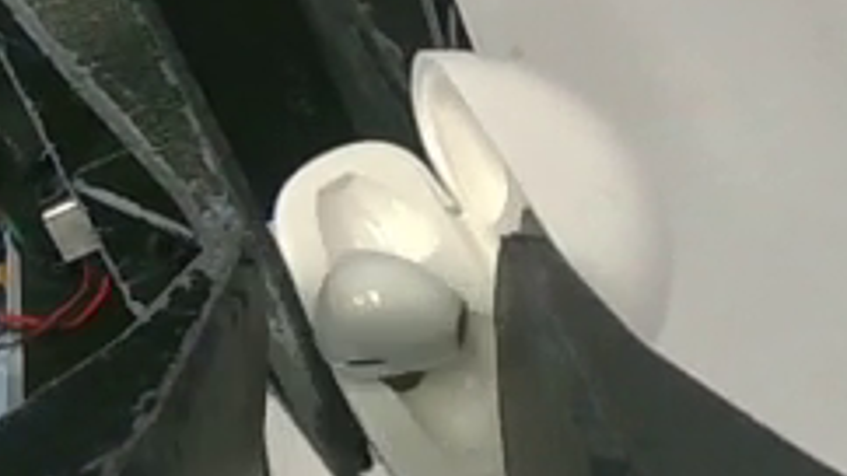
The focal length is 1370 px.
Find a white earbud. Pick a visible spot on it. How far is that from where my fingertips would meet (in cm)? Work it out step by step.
Where the fingertips would meet: pixel (384, 262), depth ≈ 14.9 cm
White earbud: pixel (386, 316), depth ≈ 14.8 cm
Ahead = object depth − fingertip depth = 14.8 − 14.9 = -0.1 cm
Right of the fingertips ≈ 0.0 cm
Down from the fingertips ≈ 0.6 cm
Total distance = √(ahead² + right² + down²) = √((-0.1)² + 0.0² + 0.6²) = 0.6 cm
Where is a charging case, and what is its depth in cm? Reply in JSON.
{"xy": [512, 145], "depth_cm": 15.2}
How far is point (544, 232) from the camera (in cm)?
14.9
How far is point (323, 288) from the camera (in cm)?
15.6
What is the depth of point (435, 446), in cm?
14.8
